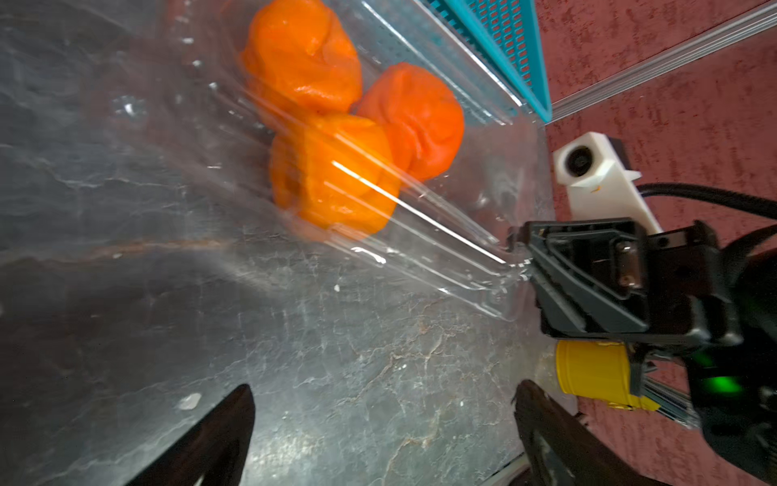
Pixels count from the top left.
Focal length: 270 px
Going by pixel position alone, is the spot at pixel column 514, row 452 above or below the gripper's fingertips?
Below.
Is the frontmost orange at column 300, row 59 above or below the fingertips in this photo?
Above.
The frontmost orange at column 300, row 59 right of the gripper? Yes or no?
No.
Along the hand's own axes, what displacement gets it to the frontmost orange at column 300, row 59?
Left 1.7 inches, up 4.0 inches and forward 3.9 inches.
